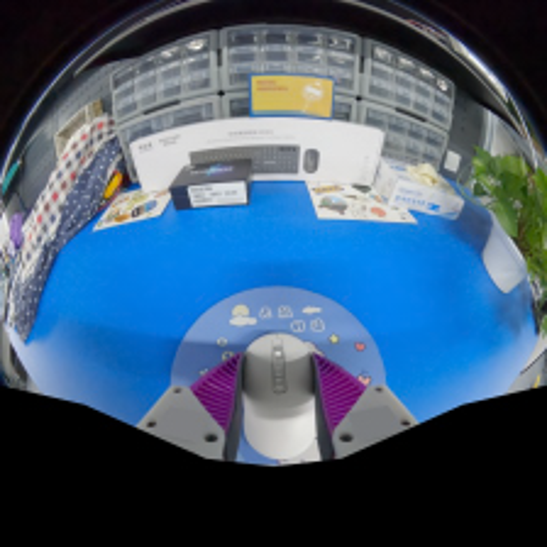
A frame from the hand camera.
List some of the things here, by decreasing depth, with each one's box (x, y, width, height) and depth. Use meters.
- sticker sheet: [93, 190, 78, 42]; 0.383 m
- sticker sheet: [308, 183, 110, 42]; 0.365 m
- clear plastic drawer cabinet: [359, 103, 88, 65]; 0.364 m
- white keyboard box: [129, 117, 254, 73]; 0.354 m
- white tissue box: [374, 159, 90, 61]; 0.332 m
- clear plastic drawer cabinet: [117, 95, 103, 86]; 0.328 m
- clear plastic drawer cabinet: [222, 90, 135, 32]; 0.326 m
- black box: [168, 159, 84, 51]; 0.321 m

